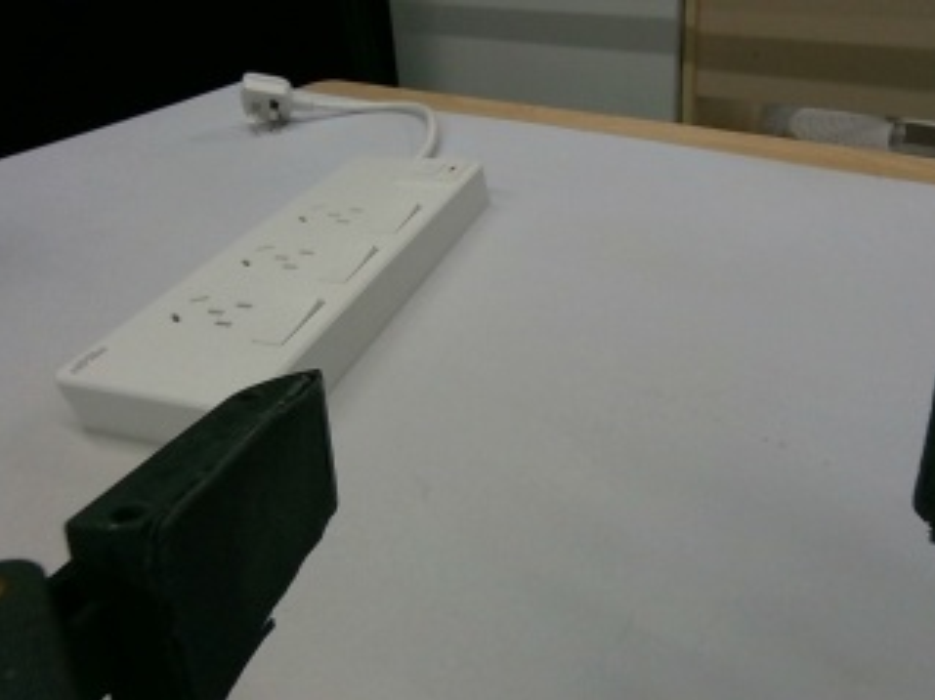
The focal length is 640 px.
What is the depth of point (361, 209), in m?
0.32
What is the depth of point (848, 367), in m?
0.24
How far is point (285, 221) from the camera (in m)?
0.32
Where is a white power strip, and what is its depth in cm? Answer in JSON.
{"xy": [282, 311], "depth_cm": 25.1}
